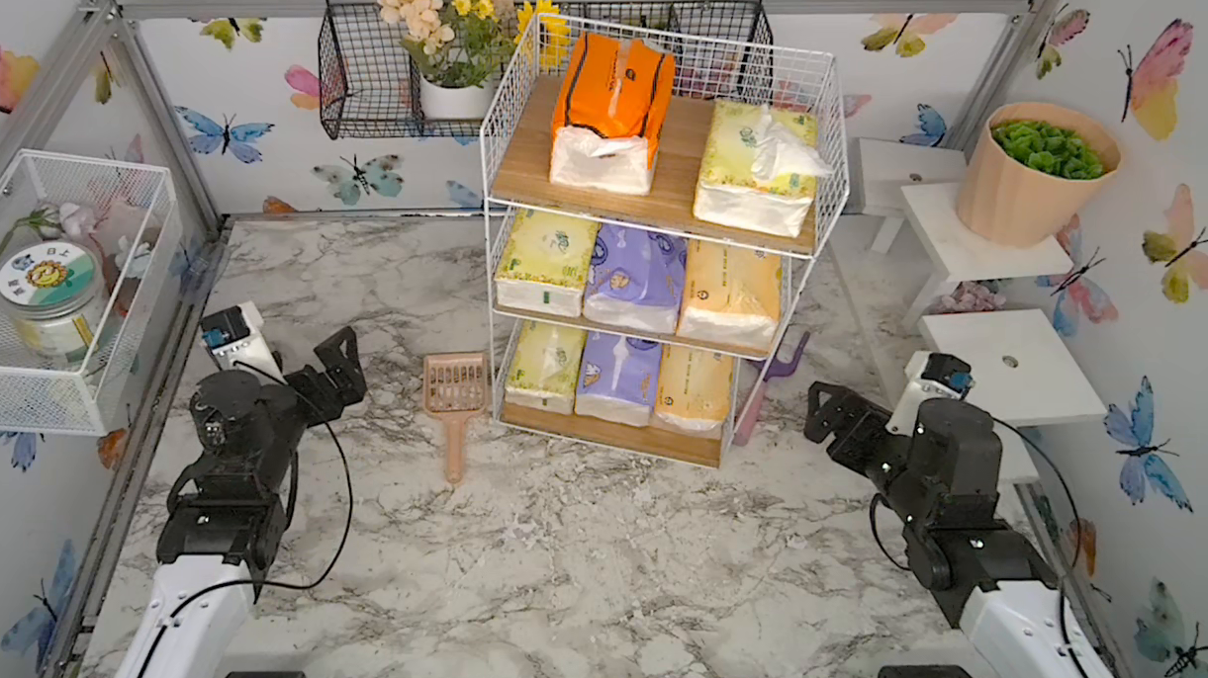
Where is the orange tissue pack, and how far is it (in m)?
(611, 111), 0.648 m
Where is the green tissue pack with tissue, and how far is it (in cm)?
(760, 165), 63.0 cm
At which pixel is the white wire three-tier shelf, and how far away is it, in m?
(661, 208), 0.676 m
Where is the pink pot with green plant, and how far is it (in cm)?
(1030, 171), 79.0 cm
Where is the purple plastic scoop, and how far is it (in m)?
(773, 367), 1.054 m
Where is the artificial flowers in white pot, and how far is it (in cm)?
(459, 57), 94.2 cm
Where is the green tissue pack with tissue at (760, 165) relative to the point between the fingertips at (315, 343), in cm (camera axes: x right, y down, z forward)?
42.7, -16.3, -17.5
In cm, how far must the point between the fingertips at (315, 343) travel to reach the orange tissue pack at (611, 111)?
40.3
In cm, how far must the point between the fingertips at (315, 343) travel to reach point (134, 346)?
17.3
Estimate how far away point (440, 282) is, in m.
1.151
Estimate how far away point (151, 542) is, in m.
0.897
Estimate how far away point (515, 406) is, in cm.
99.8
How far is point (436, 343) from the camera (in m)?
1.078
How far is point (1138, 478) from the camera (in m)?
0.821
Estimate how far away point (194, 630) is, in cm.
50.5
